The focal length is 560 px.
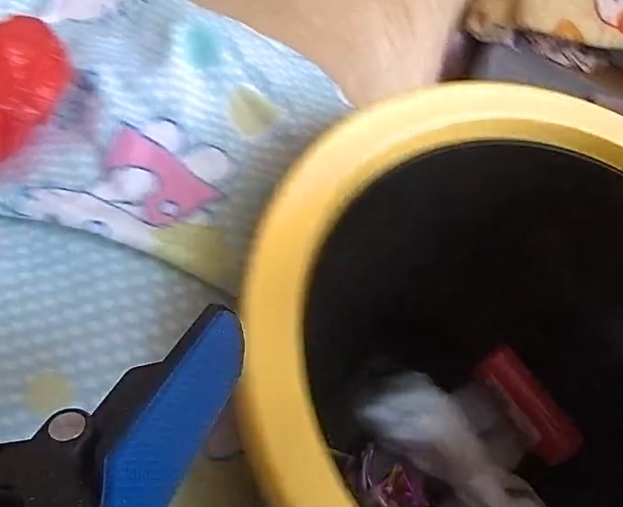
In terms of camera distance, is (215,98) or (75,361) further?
(215,98)

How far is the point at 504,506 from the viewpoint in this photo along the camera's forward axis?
1.061ft

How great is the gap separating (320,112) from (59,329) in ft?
0.55

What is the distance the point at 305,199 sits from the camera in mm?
193

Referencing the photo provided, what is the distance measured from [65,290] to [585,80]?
2.405 ft

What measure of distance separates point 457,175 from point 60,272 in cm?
18.1

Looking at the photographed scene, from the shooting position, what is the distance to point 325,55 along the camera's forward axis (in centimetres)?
31.6

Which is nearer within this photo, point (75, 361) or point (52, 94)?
point (75, 361)

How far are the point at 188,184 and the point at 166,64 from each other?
0.06 meters

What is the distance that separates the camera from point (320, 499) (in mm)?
137

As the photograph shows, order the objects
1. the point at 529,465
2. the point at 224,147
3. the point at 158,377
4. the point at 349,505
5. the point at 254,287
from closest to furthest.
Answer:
the point at 158,377
the point at 349,505
the point at 254,287
the point at 224,147
the point at 529,465

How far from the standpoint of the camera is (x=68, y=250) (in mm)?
194

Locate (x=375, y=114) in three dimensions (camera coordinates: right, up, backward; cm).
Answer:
(2.5, 5.7, -22.2)

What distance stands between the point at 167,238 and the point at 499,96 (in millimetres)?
166

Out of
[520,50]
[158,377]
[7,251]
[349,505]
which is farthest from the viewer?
[520,50]

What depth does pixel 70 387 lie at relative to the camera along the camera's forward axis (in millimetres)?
170

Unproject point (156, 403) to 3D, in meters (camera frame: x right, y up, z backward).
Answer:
(-0.027, -0.025, -0.089)

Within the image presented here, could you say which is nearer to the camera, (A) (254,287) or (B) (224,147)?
(A) (254,287)

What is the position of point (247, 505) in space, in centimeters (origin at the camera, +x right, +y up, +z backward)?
(-2.8, -9.2, -19.0)

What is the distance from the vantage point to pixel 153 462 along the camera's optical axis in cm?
8.7

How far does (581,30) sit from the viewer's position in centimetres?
62.7

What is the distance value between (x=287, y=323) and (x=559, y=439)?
0.789 ft

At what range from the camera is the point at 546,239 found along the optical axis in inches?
11.50
